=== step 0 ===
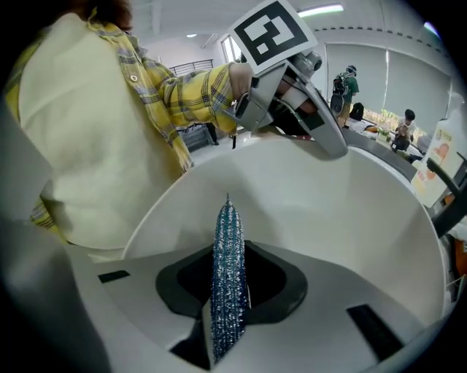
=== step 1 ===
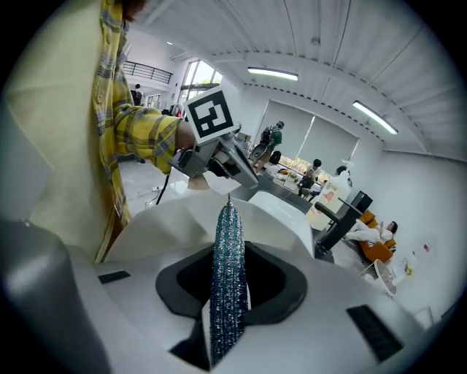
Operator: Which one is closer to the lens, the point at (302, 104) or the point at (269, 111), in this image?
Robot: The point at (302, 104).
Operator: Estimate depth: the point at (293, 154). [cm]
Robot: 343.2 cm.
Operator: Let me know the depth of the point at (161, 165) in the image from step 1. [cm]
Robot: 22.1 cm.
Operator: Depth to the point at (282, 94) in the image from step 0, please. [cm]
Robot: 9.7 cm.
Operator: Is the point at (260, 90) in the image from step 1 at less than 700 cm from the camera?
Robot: Yes.
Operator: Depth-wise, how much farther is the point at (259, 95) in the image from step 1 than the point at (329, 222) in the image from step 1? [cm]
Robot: 283.9 cm.
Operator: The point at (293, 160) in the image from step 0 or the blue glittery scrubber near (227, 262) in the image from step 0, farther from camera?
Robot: The point at (293, 160) in the image from step 0.
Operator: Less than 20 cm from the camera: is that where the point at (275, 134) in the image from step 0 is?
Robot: Yes.
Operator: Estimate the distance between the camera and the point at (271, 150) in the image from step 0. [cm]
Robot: 15.1 cm.
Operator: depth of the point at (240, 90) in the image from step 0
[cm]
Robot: 13.1 cm.
